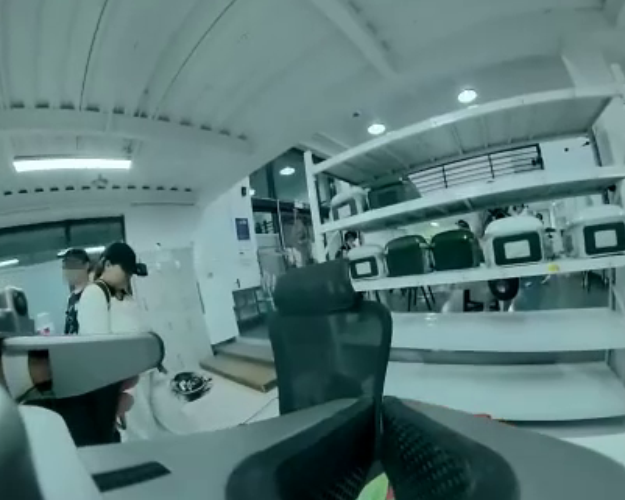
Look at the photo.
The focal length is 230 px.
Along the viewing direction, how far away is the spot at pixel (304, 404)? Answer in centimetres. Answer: The depth of the spot at pixel (304, 404) is 75.7 centimetres.
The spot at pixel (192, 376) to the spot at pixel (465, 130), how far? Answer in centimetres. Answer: Measured point to point, the spot at pixel (192, 376) and the spot at pixel (465, 130) are 369.3 centimetres apart.
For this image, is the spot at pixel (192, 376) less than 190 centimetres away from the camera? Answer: No
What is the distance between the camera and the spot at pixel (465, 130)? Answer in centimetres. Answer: The distance from the camera to the spot at pixel (465, 130) is 112.6 centimetres.
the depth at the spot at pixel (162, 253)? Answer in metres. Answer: The z-distance from the camera to the spot at pixel (162, 253) is 3.436 metres.
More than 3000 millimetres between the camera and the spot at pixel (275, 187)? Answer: Yes
